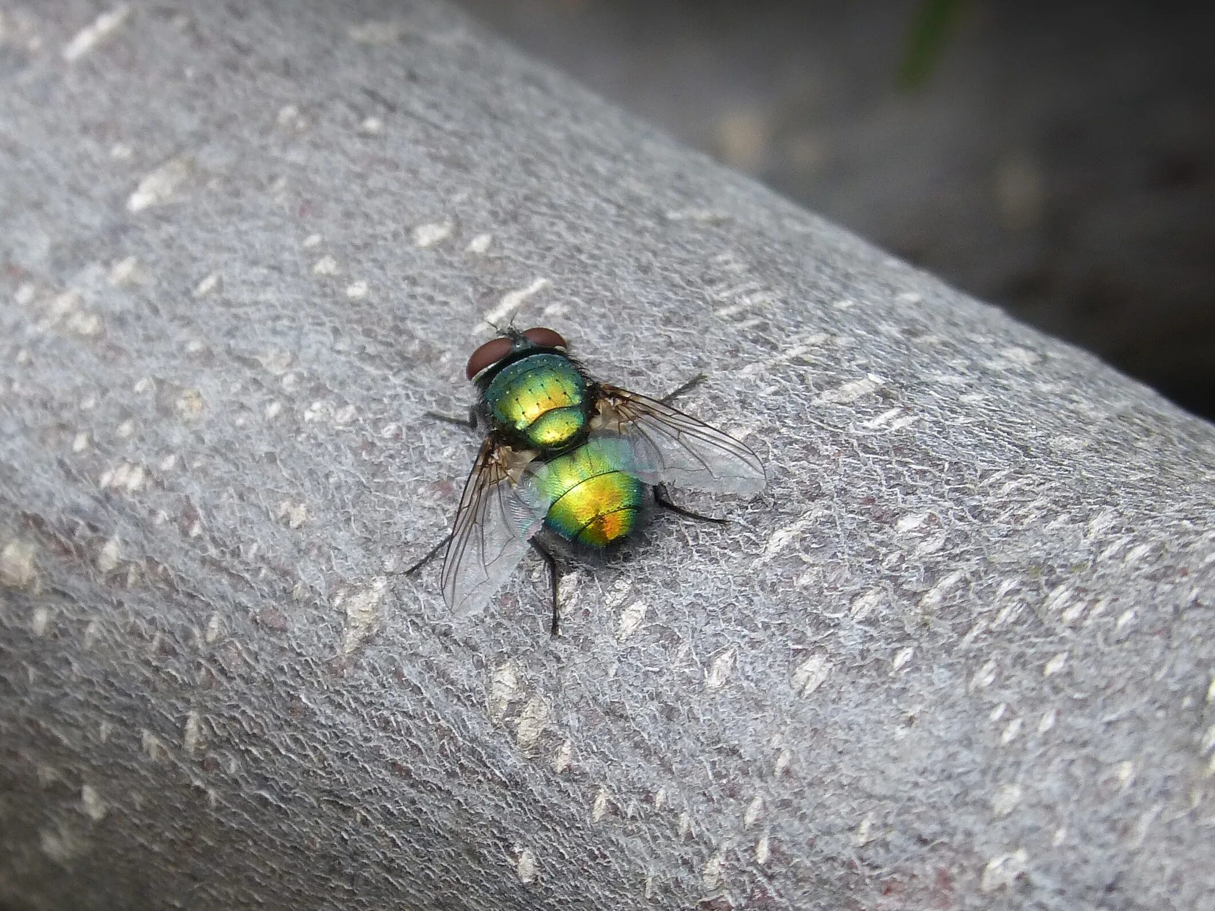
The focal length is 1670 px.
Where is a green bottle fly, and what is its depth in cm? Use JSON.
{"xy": [569, 463], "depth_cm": 6.2}
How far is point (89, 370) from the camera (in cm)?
6.0
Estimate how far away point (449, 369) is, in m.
0.060
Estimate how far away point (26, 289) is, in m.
0.062
